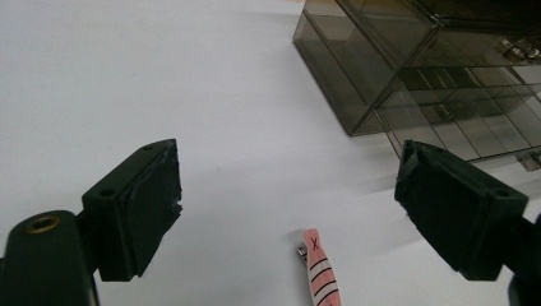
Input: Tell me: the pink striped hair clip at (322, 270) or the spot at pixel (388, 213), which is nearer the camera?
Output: When the pink striped hair clip at (322, 270) and the spot at pixel (388, 213) are compared by distance to the camera, the closer is the pink striped hair clip at (322, 270).
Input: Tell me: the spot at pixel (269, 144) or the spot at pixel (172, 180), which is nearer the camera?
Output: When the spot at pixel (269, 144) and the spot at pixel (172, 180) are compared by distance to the camera, the closer is the spot at pixel (172, 180).
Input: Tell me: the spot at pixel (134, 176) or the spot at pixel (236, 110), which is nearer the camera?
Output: When the spot at pixel (134, 176) and the spot at pixel (236, 110) are compared by distance to the camera, the closer is the spot at pixel (134, 176).
